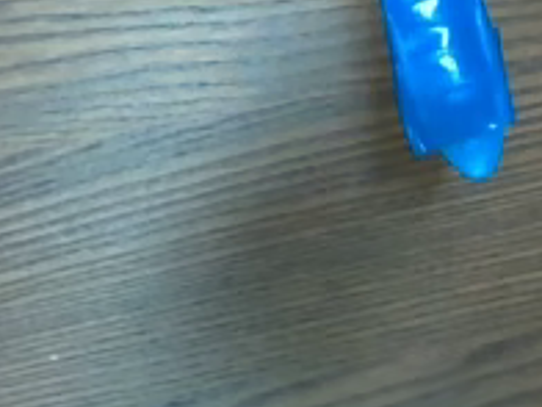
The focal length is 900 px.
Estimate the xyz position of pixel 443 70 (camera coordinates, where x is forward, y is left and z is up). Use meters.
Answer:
(0.206, -0.041, 0.031)

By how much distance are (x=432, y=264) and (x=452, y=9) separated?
4.56 inches

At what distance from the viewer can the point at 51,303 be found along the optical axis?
30.1cm

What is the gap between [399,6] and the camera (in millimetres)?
207

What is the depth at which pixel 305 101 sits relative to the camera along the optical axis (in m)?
0.29

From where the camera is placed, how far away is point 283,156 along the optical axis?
295 mm

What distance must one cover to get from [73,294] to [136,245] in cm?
2.7

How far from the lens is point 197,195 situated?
297 mm

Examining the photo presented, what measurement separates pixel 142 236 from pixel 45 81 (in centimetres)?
5.9

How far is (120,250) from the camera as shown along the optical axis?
0.30m

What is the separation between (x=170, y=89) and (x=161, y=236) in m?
0.05

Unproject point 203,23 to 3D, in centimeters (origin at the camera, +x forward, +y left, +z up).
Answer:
(28.9, 2.1, 5.8)

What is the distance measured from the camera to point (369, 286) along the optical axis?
30.2 centimetres

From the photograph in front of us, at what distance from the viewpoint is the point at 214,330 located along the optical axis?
0.30 meters

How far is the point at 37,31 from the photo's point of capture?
0.29 meters

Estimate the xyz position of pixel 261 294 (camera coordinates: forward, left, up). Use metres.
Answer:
(0.302, 0.003, -0.030)

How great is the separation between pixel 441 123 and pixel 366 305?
10.8 cm

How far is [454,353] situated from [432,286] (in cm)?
2.4
